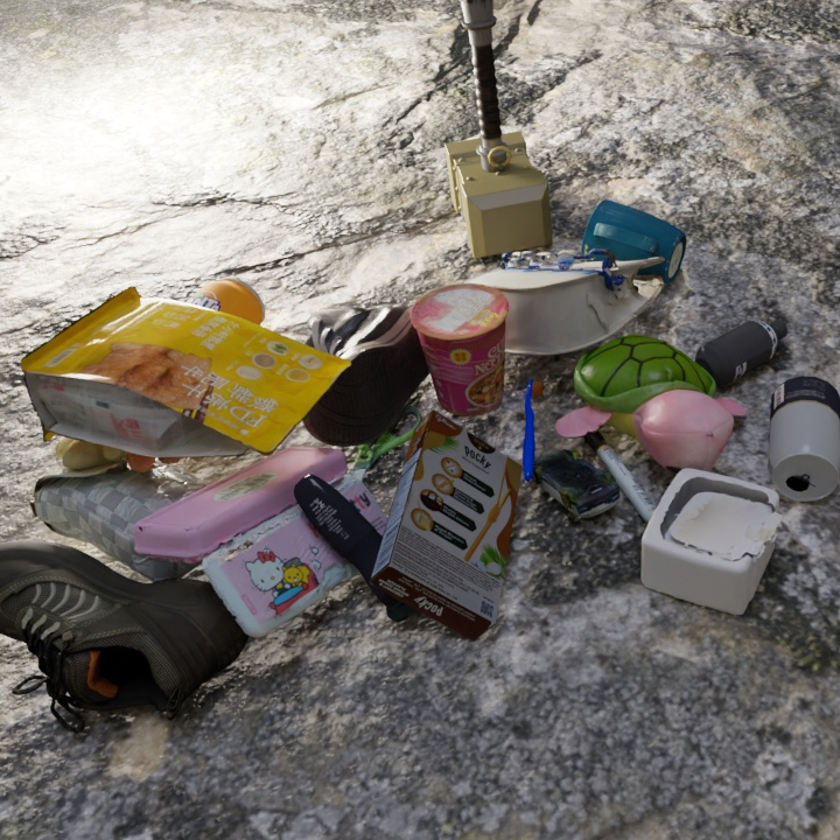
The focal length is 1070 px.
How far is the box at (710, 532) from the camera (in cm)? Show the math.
Edges: (728, 476), (689, 602)
Physical size: about 10.9 cm
Size in the image = sqrt((728 - 689)^2 + (602 - 476)^2) = 132 px
Depth = focal length * physical size / size in the image = 1070 * 10.9 / 132 = 88.4 cm
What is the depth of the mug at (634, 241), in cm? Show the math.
Edges: (588, 221), (683, 260)
Physical size: about 11.7 cm
Size in the image = sqrt((683 - 588)^2 + (260 - 221)^2) = 103 px
Depth = focal length * physical size / size in the image = 1070 * 11.7 / 103 = 121.5 cm
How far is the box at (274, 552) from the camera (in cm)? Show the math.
Edges: (144, 556), (340, 450)
Physical size: about 18.4 cm
Size in the image = sqrt((340 - 144)^2 + (556 - 450)^2) = 223 px
Depth = focal length * physical size / size in the image = 1070 * 18.4 / 223 = 88.3 cm
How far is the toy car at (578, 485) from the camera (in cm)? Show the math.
Edges: (547, 454), (607, 511)
Physical size: about 7.5 cm
Size in the image = sqrt((607 - 547)^2 + (511 - 454)^2) = 83 px
Depth = focal length * physical size / size in the image = 1070 * 7.5 / 83 = 96.7 cm
